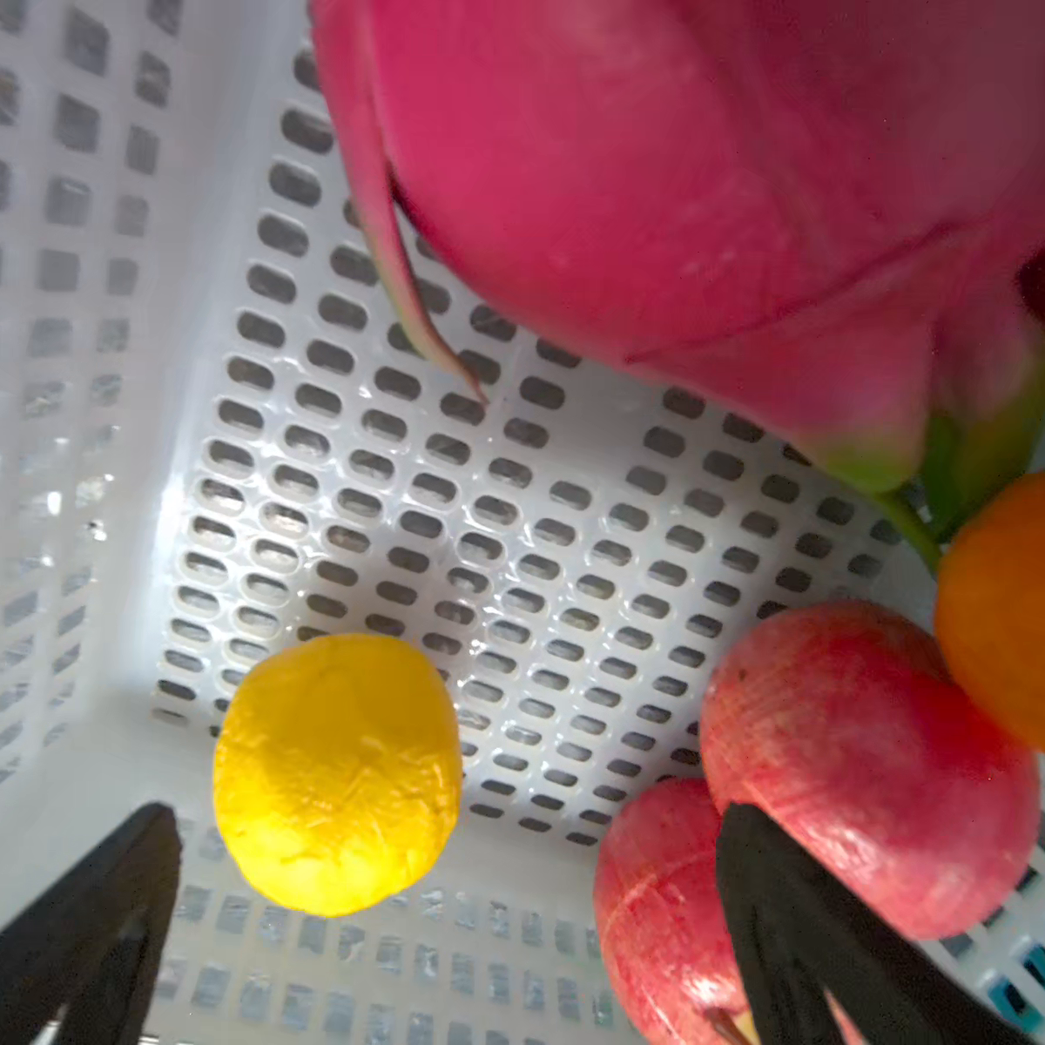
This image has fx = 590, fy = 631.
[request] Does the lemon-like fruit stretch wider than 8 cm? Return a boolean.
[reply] False
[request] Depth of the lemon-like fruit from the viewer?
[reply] 12.0 cm.
